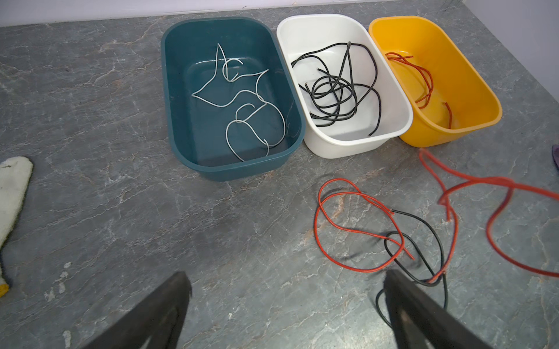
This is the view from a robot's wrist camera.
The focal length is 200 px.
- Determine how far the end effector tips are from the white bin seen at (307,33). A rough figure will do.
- 40 centimeters
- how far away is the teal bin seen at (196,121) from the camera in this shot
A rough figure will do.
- 30 centimeters
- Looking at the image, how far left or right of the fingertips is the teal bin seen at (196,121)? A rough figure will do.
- 13 centimeters left
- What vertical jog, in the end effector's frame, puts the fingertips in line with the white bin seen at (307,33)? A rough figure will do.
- 14 centimeters up
